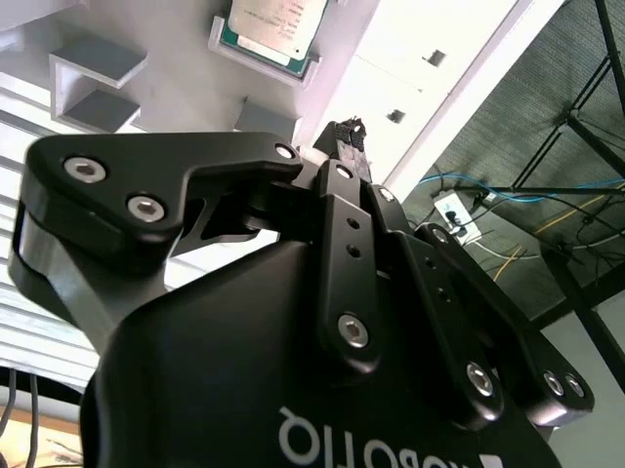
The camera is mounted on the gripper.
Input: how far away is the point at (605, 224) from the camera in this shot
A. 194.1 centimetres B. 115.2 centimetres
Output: B.
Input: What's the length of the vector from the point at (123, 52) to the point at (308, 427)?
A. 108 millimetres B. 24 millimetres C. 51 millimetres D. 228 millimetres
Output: D.
